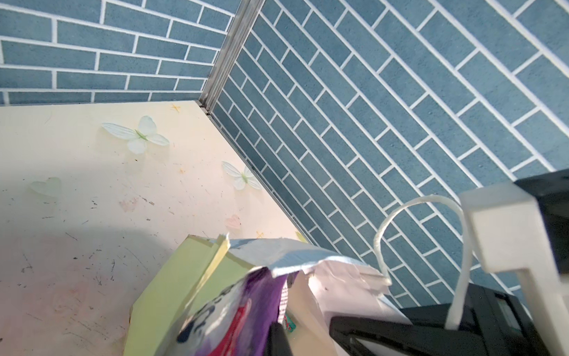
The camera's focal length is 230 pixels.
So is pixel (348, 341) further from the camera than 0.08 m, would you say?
yes
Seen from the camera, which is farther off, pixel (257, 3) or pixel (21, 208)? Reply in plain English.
Pixel (257, 3), I'd say.
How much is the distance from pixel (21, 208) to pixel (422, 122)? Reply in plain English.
That's roughly 0.645 m.
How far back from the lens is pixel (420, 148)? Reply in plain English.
Pixel (420, 148) sits about 0.486 m away.
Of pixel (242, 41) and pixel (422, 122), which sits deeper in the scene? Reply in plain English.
Pixel (242, 41), by depth.
